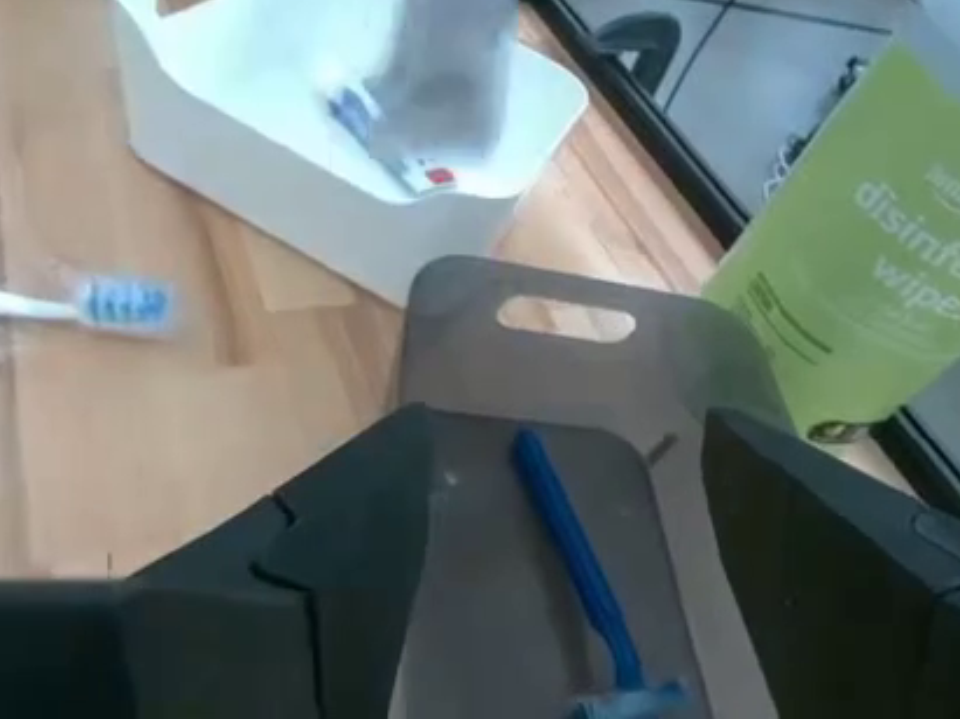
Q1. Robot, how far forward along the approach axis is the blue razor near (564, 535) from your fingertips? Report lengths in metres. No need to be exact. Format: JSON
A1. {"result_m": 0.14}

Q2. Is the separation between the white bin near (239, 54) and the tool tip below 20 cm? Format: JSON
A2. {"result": false}

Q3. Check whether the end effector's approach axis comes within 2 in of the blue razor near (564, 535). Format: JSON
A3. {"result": false}

